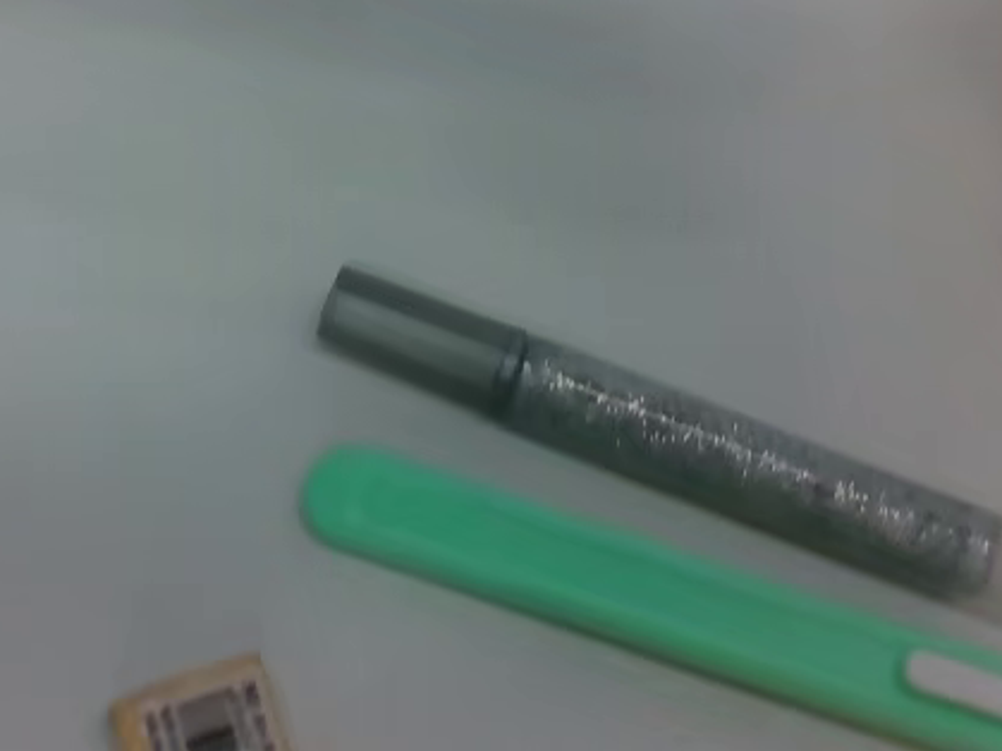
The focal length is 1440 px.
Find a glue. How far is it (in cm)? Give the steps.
Location: (675, 441)
Edges: (698, 505), (735, 411)
Size in pixels = sqrt((735 - 698)^2 + (505 - 411)^2) = 101 px
Actual size ≈ 1.6 cm
Depth = focal length * actual size / size in pixels = 1440 * 1.6 / 101 = 22.8 cm
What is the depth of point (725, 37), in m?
0.29
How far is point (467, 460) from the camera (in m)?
0.24
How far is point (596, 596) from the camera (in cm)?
22.0
